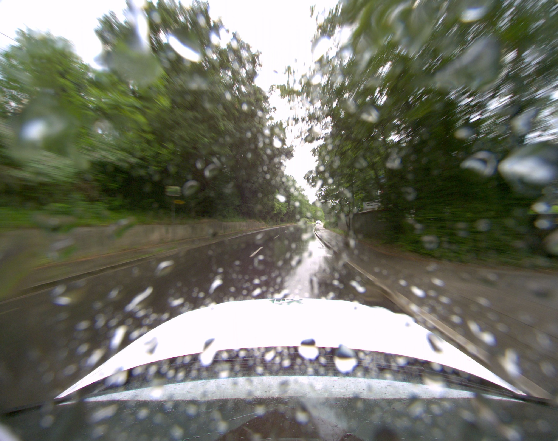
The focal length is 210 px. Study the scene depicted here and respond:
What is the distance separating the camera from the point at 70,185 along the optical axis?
24.9 ft

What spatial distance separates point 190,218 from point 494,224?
17.1 meters

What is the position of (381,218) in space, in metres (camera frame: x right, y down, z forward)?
(4.86, -0.04, 10.27)

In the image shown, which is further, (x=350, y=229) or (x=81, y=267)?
(x=350, y=229)

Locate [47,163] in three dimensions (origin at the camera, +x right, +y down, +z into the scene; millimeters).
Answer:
(-8196, -1921, 7257)

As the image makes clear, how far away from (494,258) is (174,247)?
12672 mm

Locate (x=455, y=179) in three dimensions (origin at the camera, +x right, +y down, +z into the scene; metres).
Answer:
(6.02, -1.37, 7.27)

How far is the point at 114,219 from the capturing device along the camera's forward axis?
30.0 feet

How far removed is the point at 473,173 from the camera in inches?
274

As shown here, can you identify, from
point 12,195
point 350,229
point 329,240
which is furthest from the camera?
point 350,229

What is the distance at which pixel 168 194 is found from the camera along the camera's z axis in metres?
12.9

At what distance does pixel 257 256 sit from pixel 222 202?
35.1 feet

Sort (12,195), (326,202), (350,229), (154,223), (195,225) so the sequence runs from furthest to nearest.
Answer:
(326,202) > (350,229) > (195,225) > (154,223) > (12,195)

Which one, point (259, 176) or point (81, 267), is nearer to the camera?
point (81, 267)

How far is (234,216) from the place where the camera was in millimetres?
27677

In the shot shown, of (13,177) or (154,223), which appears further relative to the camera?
(154,223)

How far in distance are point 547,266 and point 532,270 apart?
82 cm

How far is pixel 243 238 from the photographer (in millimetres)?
28747

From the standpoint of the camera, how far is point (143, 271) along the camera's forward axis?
10.4 m

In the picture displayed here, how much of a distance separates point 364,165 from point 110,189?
1336 centimetres

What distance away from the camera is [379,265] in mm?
6650

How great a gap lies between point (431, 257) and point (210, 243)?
11888 mm

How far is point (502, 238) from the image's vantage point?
22.4 ft
